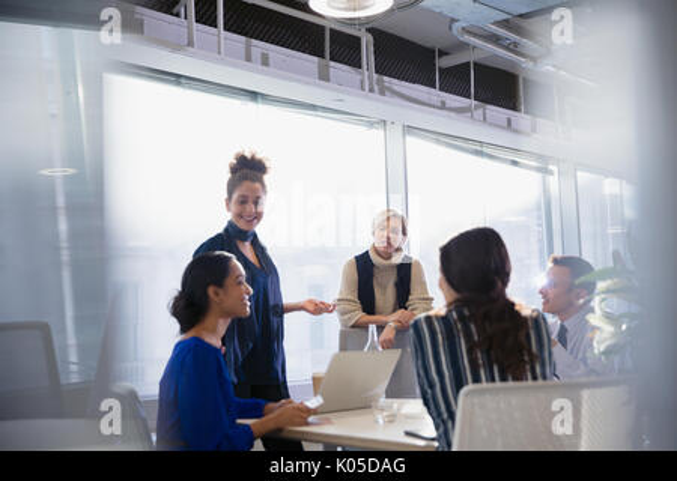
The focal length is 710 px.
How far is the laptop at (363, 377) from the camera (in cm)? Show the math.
Opposite edges: (317, 412), (400, 350)
True span ~ 33.0 cm
Span in pixels = sqrt((400 - 317)**2 + (412 - 350)**2) = 104 px
Distance from the camera = focal length * true span / span in pixels = 710 * 33.0 / 104 = 225.3 cm
